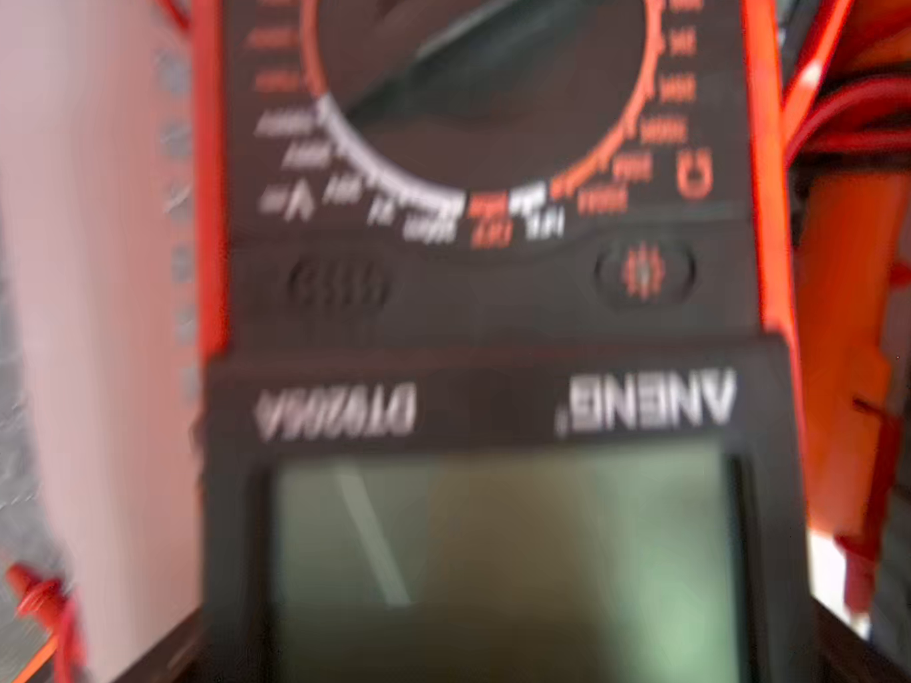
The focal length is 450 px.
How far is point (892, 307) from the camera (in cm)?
9.6
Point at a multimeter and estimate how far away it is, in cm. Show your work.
Location: (447, 68)
Edges: (202, 325), (790, 314)
Size in the image = √((790 − 202)² + (325 − 314)²) = 588 px
True size ≈ 7.9 cm
Distance from the camera = focal length × true size ÷ size in the image = 450 × 7.9 ÷ 588 = 6.0 cm
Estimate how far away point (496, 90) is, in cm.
6.1
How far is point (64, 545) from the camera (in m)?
0.22
